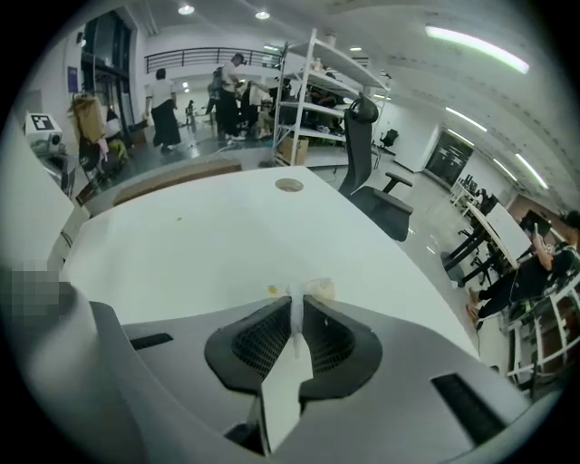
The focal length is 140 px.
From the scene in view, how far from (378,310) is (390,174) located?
124.0 centimetres

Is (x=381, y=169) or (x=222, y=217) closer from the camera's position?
(x=222, y=217)

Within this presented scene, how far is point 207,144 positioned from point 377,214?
281.8cm

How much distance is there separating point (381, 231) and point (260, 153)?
2421 mm

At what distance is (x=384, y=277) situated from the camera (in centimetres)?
15.4

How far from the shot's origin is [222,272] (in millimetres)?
132

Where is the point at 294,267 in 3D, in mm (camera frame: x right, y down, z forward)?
(-2, 41, 149)

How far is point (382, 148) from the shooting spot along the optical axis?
4684mm

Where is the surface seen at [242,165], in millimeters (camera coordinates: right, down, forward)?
(-872, -1071, 2026)

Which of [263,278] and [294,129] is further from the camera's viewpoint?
[294,129]

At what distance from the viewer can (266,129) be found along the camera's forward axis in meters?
2.42

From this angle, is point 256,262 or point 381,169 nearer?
point 256,262

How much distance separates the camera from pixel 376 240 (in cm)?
19.7

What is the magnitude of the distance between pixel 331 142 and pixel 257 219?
3789mm

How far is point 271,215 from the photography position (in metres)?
0.20

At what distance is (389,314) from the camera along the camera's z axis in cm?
12.1

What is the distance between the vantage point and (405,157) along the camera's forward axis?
4.28 meters

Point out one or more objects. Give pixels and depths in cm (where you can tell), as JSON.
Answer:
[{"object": "table", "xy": [217, 236], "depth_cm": 16.1}, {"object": "tissue", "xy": [314, 288]}, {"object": "black office chair", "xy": [373, 191], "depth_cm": 67.5}]
